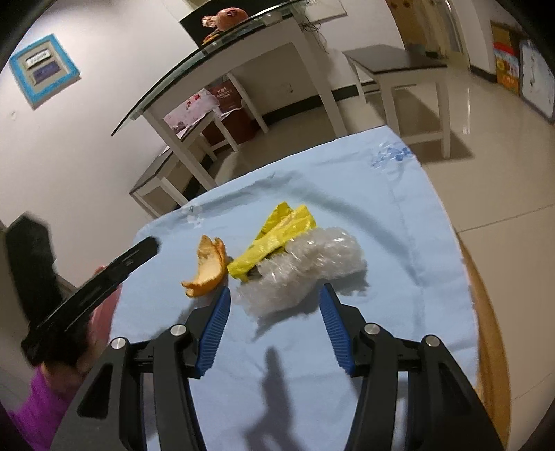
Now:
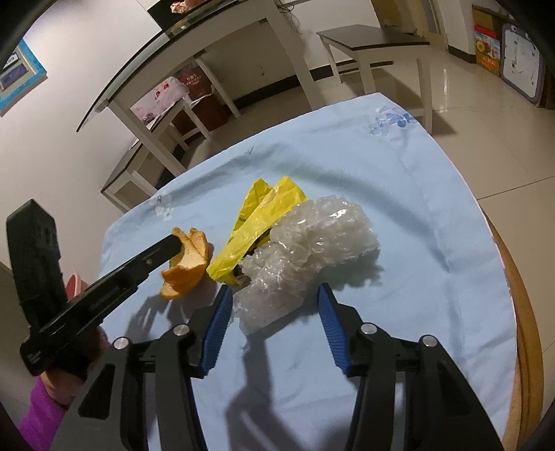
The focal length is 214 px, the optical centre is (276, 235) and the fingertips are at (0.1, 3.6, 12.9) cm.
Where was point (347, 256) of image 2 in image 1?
[339, 272]
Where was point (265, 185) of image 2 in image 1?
[287, 208]
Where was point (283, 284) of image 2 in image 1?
[288, 282]
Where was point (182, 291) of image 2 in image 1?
[204, 290]
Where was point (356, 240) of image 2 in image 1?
[347, 261]
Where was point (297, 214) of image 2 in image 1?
[309, 235]
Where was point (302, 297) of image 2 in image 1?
[299, 298]
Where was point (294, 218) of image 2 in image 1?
[306, 238]
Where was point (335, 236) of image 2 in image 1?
[333, 256]
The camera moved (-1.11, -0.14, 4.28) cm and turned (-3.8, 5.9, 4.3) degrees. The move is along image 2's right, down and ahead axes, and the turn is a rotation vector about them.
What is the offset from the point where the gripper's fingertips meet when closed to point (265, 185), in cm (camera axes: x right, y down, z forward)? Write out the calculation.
Match in image 1: (287, 208)
Lens distortion: small
Without the rotation = (287, 208) rotated by (3.8, -5.9, -4.3) degrees = (262, 193)
Parallax in y = 193 - 185 = 8 px, too small to triangulate
Depth by eye ≈ 17.4 cm
Right of the camera = (x - centre x) * depth / focal length = (265 - 276) * 17.4 / 214 = -0.9 cm
Down from the camera = (y - centre y) * depth / focal length = (185 - 235) * 17.4 / 214 = -4.1 cm
Offset = (right, down, depth) - fingertips = (-0.9, -4.1, 17.4) - (0.1, 3.6, 12.9) = (-1.0, -7.7, 4.5) cm
Between the fingers? no
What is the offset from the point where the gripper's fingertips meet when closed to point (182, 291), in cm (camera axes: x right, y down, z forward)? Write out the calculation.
Match in image 1: (204, 290)
Lens distortion: too large to triangulate
Depth by eye ≈ 16.4 cm
Right of the camera ≈ -7.9 cm
Down from the camera ≈ 4.7 cm
Offset = (right, down, depth) - fingertips = (-7.9, 4.7, 16.4) - (0.1, 3.6, 12.9) = (-8.0, 1.1, 3.5) cm
Between the fingers? no
